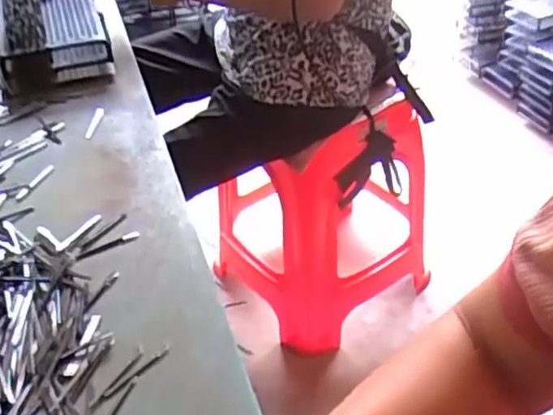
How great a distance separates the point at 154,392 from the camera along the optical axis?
53.5 centimetres

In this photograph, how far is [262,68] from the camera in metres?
1.05

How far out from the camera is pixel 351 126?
1.11 metres

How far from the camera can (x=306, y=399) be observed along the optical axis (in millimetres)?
1226

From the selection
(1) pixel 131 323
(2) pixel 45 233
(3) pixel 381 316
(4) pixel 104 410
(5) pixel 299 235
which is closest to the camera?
(4) pixel 104 410

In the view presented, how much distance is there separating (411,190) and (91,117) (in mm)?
679

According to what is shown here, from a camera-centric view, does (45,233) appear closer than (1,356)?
No

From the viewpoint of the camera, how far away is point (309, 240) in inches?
49.39

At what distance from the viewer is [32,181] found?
0.79 m

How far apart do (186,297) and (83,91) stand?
0.47m

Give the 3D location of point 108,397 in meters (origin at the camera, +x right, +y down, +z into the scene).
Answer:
(-0.137, 0.156, 0.533)

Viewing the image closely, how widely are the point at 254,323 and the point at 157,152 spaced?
27.20 inches

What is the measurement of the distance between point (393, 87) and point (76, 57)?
1.845 ft

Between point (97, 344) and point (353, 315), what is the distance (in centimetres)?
84.4

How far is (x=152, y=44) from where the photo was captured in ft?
4.36

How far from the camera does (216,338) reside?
1.898ft

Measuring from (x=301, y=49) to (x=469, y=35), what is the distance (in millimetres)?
1652

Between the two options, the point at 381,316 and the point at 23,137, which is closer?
the point at 23,137

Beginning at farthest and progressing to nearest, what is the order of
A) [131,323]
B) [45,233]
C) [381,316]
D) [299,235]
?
1. [381,316]
2. [299,235]
3. [45,233]
4. [131,323]

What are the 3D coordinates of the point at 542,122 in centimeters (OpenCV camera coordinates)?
(85.7, -27.3, 202.6)

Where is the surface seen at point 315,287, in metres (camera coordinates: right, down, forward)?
(0.080, 0.163, 1.302)

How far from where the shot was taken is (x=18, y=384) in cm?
54.6

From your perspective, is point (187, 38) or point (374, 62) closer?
point (374, 62)
